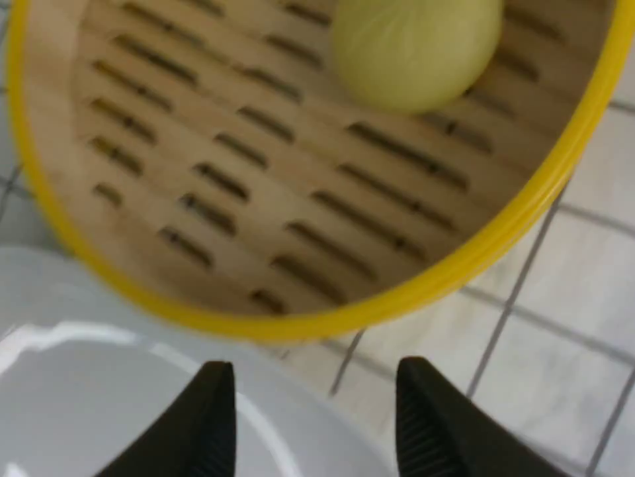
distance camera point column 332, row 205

23.0 cm.

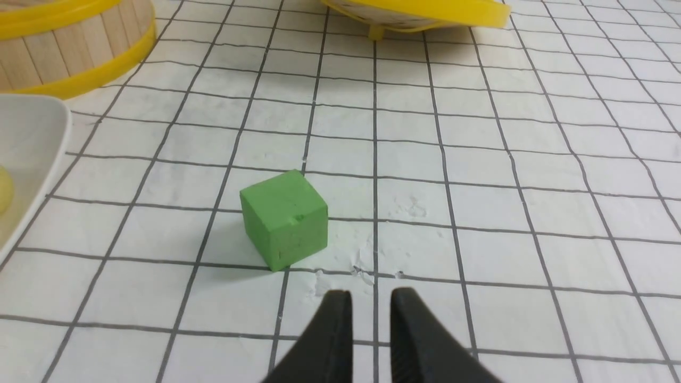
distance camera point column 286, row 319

24.0 cm.

